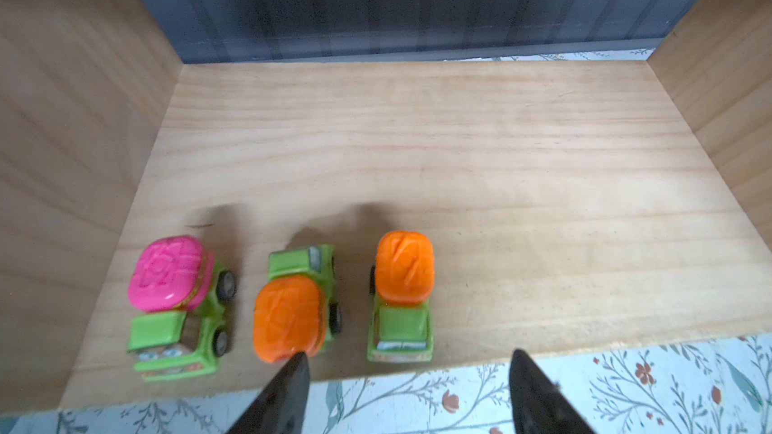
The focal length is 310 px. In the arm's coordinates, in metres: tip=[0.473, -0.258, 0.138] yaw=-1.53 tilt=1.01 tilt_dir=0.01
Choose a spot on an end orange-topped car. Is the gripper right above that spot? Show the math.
End orange-topped car: pixel (401, 294)
Spot straight below the gripper: (399, 378)
Gap right in the image ≈ -0.001 m
Gap up in the image ≈ 0.027 m
Image right, in the arm's axes = (cos(yaw), sin(yaw)) = (cos(-1.53), sin(-1.53)) = (0.041, -0.999)
Image up, in the arm's axes = (-sin(yaw), cos(yaw)) = (0.999, 0.041)
Move = gap right * image right + gap up * image up = -0.001 * (0.041, -0.999) + 0.027 * (0.999, 0.041) = (0.027, 0.002) m
New position = tip + move = (0.473, -0.258) + (0.027, 0.002) = (0.500, -0.256) m
Distance to move = sqrt(0.027^2 + 0.002^2) = 0.027 m
Lined up (within 0.02 m)? 0.027 >= 0.02, so no
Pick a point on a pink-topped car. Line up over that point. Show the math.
Pink-topped car: pixel (176, 303)
Spot straight below the gripper: (399, 378)
Gap right in the image ≈ -0.090 m
Gap up in the image ≈ 0.023 m
Image right, in the arm's axes = (cos(yaw), sin(yaw)) = (cos(-1.53), sin(-1.53)) = (0.041, -0.999)
Image up, in the arm's axes = (-sin(yaw), cos(yaw)) = (0.999, 0.041)
Move = gap right * image right + gap up * image up = -0.090 * (0.041, -0.999) + 0.023 * (0.999, 0.041) = (0.019, 0.091) m
New position = tip + move = (0.473, -0.258) + (0.019, 0.091) = (0.492, -0.167) m
Distance to move = sqrt(0.019^2 + 0.091^2) = 0.093 m
Already lined up (within 0.02 m)? 0.093 >= 0.02, so no
